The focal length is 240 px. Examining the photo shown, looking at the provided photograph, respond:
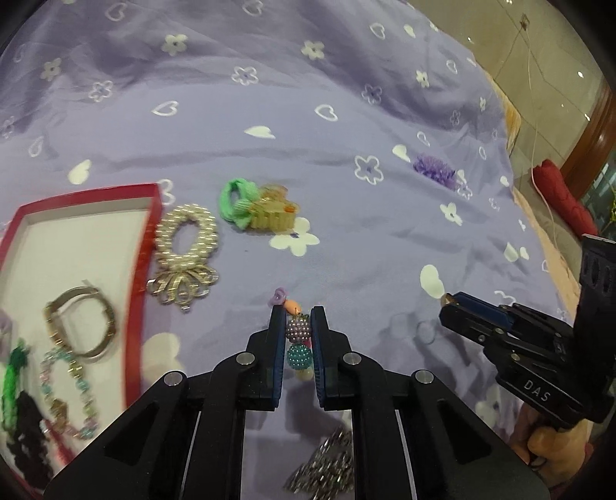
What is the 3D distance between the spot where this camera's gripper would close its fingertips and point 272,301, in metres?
0.040

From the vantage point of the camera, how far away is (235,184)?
0.700 ft

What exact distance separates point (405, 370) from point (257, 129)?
0.990ft

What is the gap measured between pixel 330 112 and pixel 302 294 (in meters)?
0.315

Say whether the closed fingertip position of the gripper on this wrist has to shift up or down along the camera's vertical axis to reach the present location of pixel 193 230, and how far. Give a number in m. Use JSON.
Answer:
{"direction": "up", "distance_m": 0.054}

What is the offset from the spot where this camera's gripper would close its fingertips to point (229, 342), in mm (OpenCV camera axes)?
(-44, 23, 13)

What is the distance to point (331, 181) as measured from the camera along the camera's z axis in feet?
0.822

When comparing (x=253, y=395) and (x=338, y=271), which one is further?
(x=338, y=271)

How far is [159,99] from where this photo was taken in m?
0.247

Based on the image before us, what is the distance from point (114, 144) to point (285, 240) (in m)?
0.256

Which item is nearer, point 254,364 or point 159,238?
point 254,364

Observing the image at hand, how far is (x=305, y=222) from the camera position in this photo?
0.704 ft

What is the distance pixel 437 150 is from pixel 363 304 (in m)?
0.459

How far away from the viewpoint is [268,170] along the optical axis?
23.6 centimetres

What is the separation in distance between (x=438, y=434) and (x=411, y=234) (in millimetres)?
231

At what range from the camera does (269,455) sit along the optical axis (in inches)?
4.06

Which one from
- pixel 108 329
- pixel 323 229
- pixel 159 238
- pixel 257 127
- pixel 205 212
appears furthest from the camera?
pixel 257 127

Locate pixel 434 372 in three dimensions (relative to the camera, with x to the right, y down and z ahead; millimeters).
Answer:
(116, 100, 158)

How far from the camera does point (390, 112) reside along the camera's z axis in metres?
0.400

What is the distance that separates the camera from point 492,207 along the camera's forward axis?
1.498 feet

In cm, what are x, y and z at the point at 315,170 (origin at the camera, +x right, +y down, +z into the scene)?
(2.0, -9.3, 25.3)

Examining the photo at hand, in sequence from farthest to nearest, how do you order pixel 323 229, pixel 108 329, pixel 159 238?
pixel 323 229 → pixel 159 238 → pixel 108 329

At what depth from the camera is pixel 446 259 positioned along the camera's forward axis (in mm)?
236

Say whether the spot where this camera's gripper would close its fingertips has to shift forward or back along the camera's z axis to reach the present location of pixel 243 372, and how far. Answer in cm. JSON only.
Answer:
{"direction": "back", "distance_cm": 6.0}

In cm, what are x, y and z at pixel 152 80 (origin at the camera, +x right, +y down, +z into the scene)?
(-22.6, -27.1, 24.6)

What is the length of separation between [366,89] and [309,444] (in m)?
0.525

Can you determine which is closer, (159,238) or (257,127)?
(159,238)
